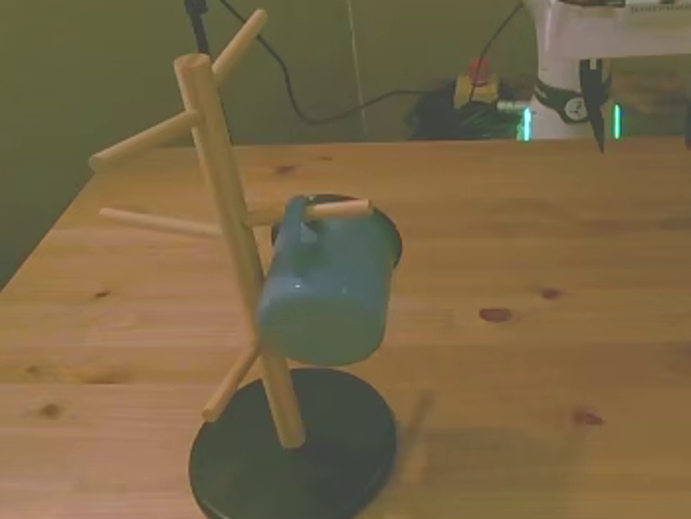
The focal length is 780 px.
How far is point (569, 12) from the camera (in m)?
0.702
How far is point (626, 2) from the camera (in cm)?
69.8
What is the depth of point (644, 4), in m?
0.698
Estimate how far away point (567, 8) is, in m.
0.699
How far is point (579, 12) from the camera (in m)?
0.704
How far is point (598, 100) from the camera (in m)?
0.745
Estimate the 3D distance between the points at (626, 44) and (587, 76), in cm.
4.7
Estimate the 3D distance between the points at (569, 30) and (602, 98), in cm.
7.7
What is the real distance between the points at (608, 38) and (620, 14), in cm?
2.4
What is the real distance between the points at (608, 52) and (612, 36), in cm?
1.5
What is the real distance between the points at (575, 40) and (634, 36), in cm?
5.4
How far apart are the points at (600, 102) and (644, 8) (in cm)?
9.6
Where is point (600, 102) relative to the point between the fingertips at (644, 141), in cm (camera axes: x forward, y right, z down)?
-2.9, -4.9, -3.6
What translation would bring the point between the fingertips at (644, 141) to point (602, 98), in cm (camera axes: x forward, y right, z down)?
-3.0, -4.7, -4.0
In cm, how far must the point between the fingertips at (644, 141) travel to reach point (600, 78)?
8.6
